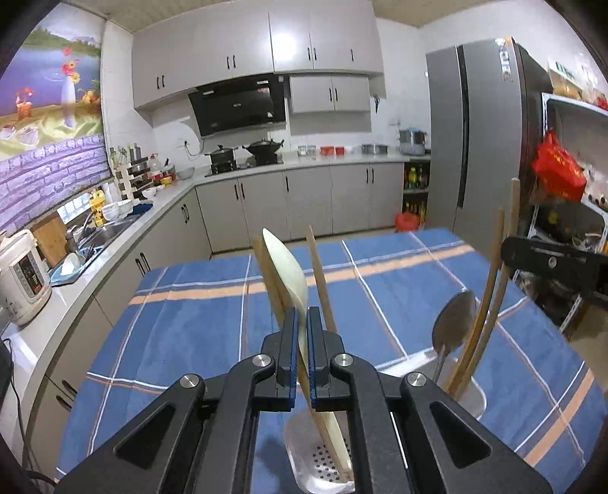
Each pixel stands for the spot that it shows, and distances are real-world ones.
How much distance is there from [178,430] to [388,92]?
299.2 cm

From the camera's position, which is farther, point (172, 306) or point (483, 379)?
point (172, 306)

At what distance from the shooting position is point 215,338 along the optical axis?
32.3 centimetres

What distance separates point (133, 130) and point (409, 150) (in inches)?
108.61

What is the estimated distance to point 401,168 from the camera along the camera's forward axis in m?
2.044

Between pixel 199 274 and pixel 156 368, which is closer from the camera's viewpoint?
pixel 156 368

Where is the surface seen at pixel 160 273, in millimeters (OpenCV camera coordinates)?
(-348, 50, 498)

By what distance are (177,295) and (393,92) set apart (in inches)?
114.21

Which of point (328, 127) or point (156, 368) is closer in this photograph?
point (156, 368)

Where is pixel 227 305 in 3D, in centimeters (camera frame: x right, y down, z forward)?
(-13.1, 9.1, 38.7)

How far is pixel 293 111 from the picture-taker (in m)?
1.903

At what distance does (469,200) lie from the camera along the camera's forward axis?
51.29 inches

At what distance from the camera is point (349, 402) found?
6.3 cm

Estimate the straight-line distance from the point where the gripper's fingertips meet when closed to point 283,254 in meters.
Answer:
0.036

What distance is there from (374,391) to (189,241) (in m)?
1.774

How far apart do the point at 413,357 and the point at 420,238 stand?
0.353 m

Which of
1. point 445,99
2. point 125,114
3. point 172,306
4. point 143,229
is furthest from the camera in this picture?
point 125,114

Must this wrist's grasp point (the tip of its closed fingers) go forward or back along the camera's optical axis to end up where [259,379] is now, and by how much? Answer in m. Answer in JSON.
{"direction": "back", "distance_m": 0.058}

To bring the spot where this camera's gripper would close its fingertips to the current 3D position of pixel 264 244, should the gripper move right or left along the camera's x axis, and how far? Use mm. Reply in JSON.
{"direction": "left", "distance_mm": 21}

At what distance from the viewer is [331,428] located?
0.110 metres

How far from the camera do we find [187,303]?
0.395 meters

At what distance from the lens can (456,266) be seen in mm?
418

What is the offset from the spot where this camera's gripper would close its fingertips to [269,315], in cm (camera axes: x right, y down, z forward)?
(-5.2, 6.4, 23.4)

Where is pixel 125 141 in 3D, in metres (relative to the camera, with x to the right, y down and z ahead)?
(-1.550, -0.984, 1.433)

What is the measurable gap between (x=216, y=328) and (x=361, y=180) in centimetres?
201.1

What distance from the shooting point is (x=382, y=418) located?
0.163 feet

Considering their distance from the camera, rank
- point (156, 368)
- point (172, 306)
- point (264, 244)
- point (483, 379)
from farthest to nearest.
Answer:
point (172, 306) → point (156, 368) → point (483, 379) → point (264, 244)
